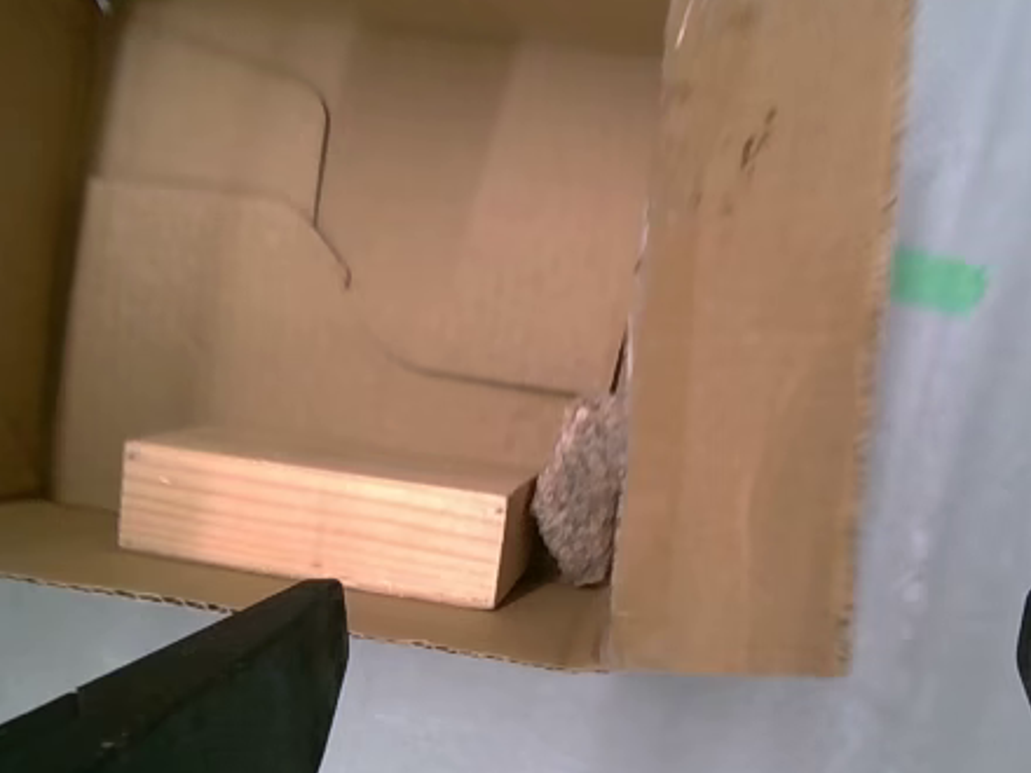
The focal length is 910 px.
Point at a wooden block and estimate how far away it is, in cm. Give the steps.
Position in the image: (420, 528)
Edge pixels: (122, 488), (528, 542)
Size in pixels = √((528 - 122)² + (542 - 488)²) = 410 px
True size ≈ 12.8 cm
Depth = focal length × true size / size in pixels = 910 × 12.8 / 410 = 28.4 cm
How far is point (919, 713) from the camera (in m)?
0.324
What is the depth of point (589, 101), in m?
0.330
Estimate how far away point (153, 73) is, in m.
0.340
